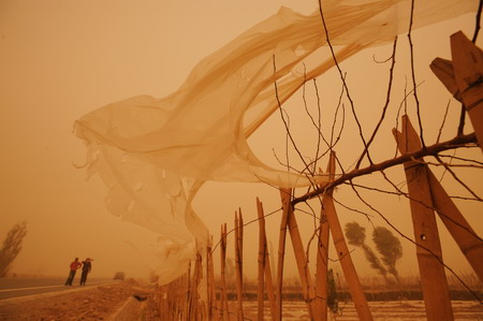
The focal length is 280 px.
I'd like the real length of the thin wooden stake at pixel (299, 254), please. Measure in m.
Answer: 1.60 metres.
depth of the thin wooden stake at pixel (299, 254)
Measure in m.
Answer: 3.43 metres.
